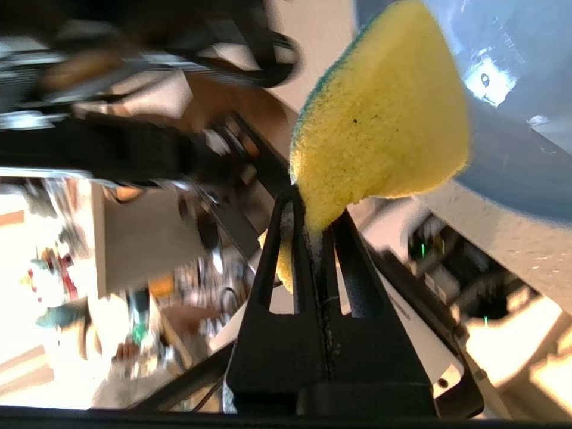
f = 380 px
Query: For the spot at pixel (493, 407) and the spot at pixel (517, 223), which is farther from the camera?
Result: spot at pixel (493, 407)
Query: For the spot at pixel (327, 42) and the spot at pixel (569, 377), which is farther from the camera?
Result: spot at pixel (569, 377)
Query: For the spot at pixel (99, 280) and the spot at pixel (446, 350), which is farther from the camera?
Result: spot at pixel (99, 280)
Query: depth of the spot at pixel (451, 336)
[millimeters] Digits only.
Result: 470
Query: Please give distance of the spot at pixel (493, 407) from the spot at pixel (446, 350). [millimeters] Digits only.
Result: 69
